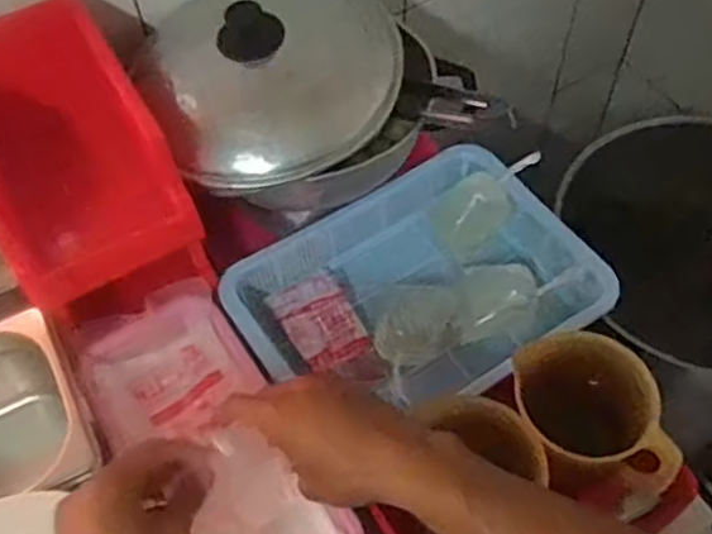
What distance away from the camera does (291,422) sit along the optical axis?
1.675ft

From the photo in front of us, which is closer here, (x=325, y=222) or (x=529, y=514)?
(x=529, y=514)

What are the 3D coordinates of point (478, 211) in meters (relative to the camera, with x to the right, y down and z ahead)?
(0.117, -0.053, 0.745)

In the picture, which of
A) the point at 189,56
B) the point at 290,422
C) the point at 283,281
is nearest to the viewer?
the point at 290,422

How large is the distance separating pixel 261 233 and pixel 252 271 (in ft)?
0.212

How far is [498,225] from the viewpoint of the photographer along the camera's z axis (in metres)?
0.749

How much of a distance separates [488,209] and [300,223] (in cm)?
18.5

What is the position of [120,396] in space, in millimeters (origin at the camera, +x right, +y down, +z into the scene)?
(-201, 111, 679)

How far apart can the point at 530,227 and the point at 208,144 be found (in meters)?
0.306

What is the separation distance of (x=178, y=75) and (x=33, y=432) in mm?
334

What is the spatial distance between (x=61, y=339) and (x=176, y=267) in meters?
0.114

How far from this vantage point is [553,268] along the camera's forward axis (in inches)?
28.62

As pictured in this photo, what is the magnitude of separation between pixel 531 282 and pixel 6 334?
45.2cm

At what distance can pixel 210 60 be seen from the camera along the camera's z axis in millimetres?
654

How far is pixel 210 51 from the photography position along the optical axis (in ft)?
2.157

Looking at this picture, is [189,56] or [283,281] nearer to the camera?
[189,56]

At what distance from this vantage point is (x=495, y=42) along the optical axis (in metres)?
1.239

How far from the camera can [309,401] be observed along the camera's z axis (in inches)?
19.89

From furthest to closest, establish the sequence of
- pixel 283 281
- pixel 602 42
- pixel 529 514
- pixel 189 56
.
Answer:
pixel 602 42, pixel 283 281, pixel 189 56, pixel 529 514

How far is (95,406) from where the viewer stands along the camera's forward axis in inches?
25.51

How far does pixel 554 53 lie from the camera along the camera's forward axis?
120.6 cm

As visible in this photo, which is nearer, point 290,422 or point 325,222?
point 290,422

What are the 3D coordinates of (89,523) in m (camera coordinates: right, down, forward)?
(-0.142, 0.137, 0.425)
